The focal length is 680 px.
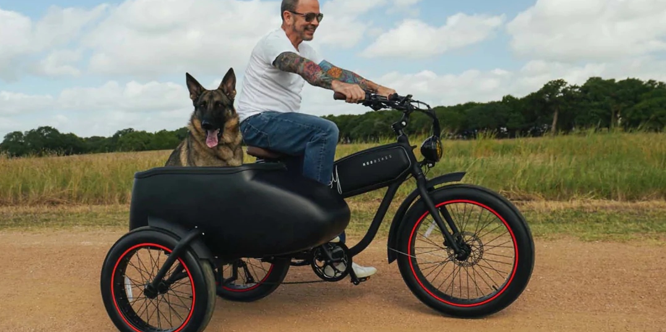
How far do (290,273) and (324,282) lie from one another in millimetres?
649

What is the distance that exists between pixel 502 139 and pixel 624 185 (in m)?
5.99

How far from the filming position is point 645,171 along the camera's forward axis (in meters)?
11.4

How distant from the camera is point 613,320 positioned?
4743mm

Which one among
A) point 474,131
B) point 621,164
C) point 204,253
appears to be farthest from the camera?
point 474,131

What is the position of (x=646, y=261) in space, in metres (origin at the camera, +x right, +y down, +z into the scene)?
(2.83, 0.86, 6.30)

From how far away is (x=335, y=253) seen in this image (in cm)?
491

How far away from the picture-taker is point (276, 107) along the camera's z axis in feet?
16.0

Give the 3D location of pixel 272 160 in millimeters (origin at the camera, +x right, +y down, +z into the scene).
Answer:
(-440, -40, 4937)

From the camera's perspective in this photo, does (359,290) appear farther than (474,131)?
No

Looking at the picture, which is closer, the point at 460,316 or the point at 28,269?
the point at 460,316

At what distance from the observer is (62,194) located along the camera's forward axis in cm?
1356

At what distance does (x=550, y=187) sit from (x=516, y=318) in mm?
6953

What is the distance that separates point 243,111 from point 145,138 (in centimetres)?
2219

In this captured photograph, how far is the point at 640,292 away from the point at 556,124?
13.3 metres

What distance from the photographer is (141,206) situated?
4.72 meters

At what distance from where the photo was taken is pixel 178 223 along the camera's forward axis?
4627mm

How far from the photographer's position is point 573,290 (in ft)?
17.9

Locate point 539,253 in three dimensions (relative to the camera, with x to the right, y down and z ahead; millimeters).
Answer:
(2011, 848, 6774)

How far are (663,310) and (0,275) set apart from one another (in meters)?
5.81

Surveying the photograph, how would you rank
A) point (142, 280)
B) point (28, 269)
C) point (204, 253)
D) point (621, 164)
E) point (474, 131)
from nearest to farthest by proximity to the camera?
point (204, 253) → point (142, 280) → point (28, 269) → point (621, 164) → point (474, 131)

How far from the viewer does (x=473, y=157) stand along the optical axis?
1443 cm
